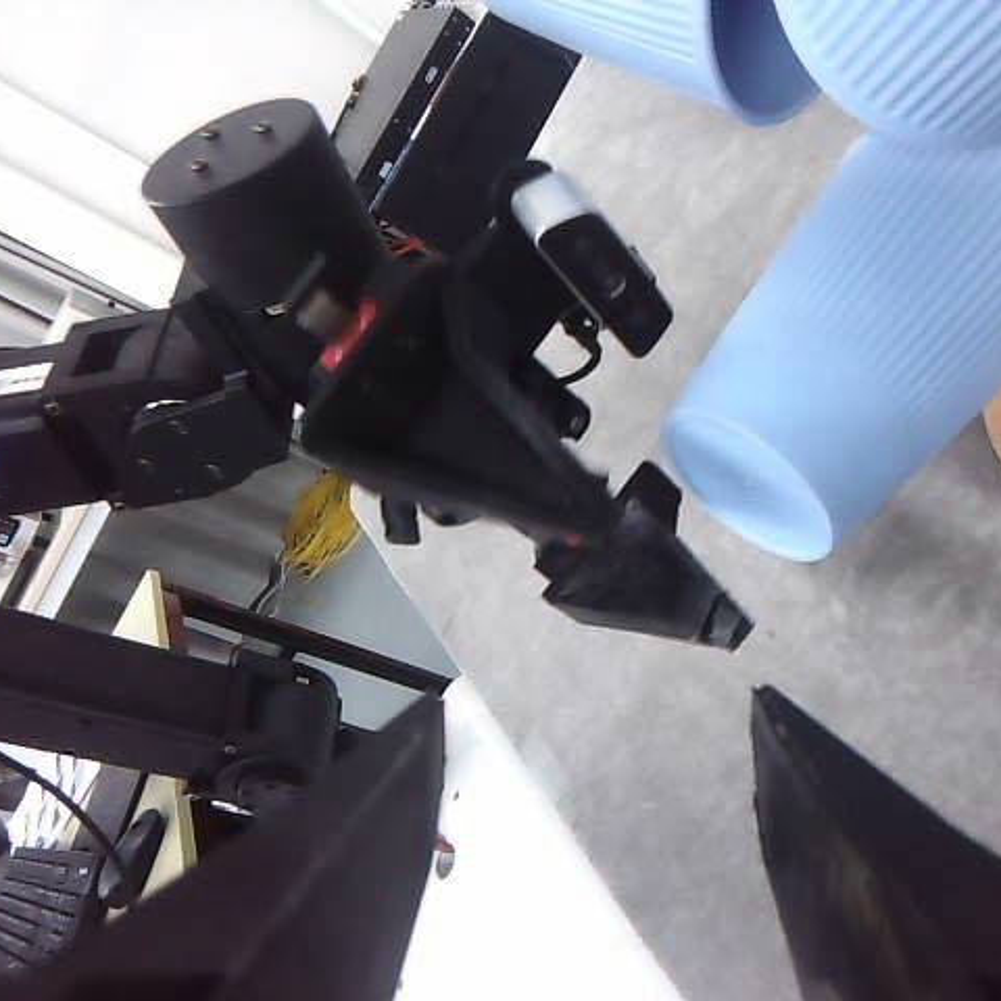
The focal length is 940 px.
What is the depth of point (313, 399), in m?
0.25
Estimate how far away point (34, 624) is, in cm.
47.0
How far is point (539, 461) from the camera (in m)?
0.25
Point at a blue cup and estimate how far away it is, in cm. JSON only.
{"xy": [939, 261], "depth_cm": 23.8}
